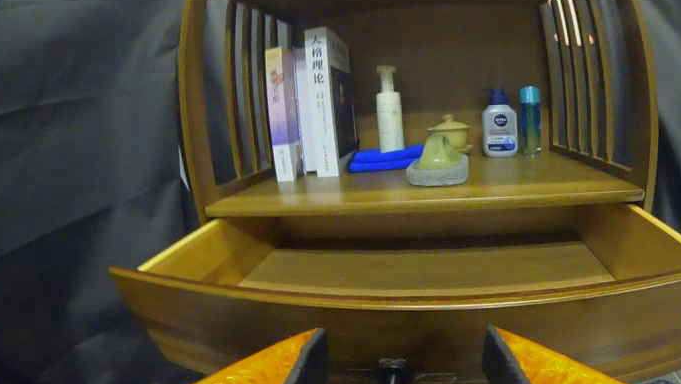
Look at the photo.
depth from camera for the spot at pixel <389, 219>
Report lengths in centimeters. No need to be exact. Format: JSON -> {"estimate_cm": 48}
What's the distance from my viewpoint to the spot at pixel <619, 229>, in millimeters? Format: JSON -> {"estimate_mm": 260}
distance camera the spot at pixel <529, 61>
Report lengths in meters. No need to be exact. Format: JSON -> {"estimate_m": 0.52}
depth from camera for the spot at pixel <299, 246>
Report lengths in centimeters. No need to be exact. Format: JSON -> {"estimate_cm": 51}
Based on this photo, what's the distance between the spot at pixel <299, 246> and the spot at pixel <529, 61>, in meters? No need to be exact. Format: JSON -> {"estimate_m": 0.59}
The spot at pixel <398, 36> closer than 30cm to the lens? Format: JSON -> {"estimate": false}
